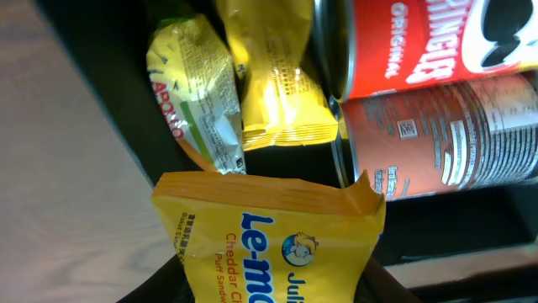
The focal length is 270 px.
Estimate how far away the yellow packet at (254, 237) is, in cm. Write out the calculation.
Real size ≈ 5.1 cm
Endpoints: (170, 237), (377, 237)
Apparent size = 377 - 170 = 207 px
Distance = focal length × real size / apparent size = 270 × 5.1 / 207 = 6.7 cm
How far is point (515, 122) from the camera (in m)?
0.127
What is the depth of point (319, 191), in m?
0.076
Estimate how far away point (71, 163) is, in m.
0.205
